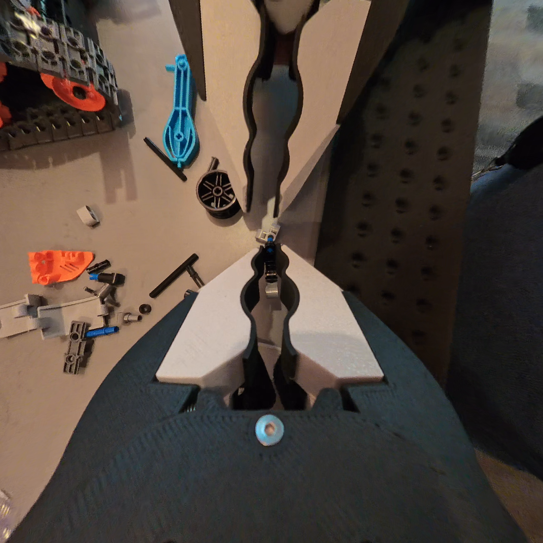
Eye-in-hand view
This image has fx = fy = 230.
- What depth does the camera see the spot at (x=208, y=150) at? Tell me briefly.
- From the viewpoint of this photo, the spot at (x=208, y=150) is 7.3 in away.
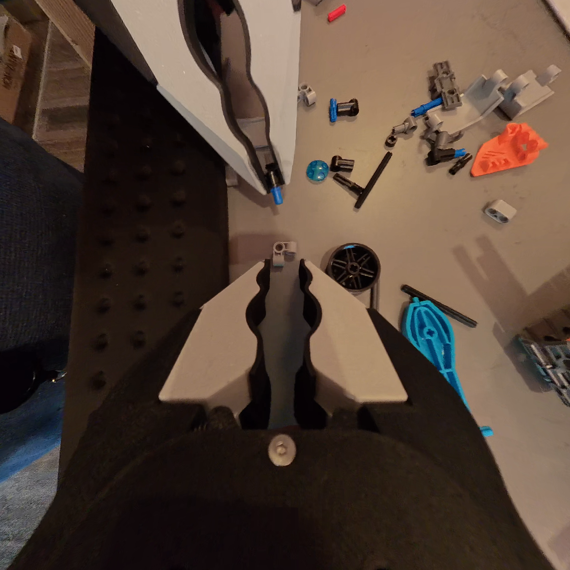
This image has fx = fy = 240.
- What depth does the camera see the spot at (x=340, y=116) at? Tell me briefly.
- From the viewpoint of this photo, the spot at (x=340, y=116) is 7.1 in away.
